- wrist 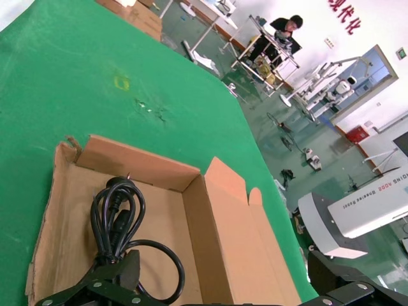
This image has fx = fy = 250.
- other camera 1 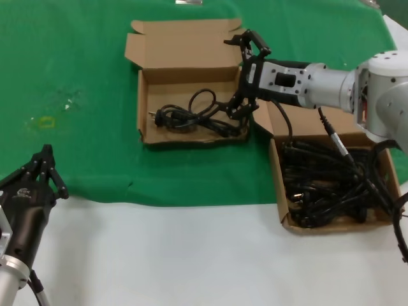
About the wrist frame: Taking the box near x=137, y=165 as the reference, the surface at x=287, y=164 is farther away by 2808 millimetres.
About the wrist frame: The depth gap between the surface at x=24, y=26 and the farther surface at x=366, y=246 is 1939 millimetres.
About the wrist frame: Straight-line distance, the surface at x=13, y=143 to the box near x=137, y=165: 145 millimetres.
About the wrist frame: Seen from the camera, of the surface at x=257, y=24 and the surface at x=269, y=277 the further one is the surface at x=257, y=24.
